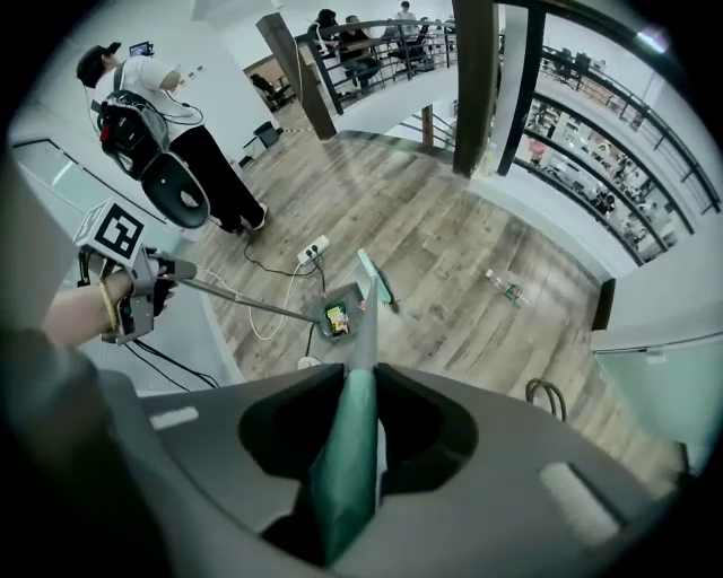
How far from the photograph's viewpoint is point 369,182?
3.470 feet

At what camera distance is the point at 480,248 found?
0.730 metres

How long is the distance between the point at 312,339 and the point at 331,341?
10.9 cm

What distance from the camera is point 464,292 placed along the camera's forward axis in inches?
27.31

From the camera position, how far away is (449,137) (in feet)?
10.073

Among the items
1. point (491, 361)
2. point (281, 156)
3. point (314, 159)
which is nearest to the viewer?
point (491, 361)

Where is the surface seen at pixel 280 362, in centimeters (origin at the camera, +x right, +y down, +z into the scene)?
(-44.1, 43.4, 83.2)

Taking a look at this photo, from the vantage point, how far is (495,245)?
712 millimetres

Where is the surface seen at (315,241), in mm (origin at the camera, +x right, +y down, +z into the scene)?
(-269, -248, 968)

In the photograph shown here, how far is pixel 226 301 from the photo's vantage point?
1.102m

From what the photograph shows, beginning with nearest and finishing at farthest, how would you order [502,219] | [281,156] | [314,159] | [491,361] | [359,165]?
[491,361] < [502,219] < [359,165] < [314,159] < [281,156]

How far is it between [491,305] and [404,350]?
0.434 m

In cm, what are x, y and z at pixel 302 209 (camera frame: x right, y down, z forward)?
(-43.4, -53.9, 115.4)

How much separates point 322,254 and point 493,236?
0.927 m

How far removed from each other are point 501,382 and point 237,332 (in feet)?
4.861

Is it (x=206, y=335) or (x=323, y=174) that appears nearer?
(x=206, y=335)

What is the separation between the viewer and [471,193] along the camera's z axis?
83.1 centimetres

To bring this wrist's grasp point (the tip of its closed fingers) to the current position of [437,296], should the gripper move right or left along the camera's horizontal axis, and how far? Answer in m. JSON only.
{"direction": "right", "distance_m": 0.346}

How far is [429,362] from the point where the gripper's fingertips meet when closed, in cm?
67.5

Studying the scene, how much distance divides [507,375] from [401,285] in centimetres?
62.1

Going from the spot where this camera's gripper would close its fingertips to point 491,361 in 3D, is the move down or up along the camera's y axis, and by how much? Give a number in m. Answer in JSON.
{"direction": "down", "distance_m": 0.274}

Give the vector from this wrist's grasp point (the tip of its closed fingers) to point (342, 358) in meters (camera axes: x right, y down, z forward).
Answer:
(-0.081, 0.298, 0.650)

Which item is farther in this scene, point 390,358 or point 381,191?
point 381,191

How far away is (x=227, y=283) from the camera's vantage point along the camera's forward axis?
3.799 feet

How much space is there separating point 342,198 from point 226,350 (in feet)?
4.325

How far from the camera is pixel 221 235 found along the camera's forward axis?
1.429 m
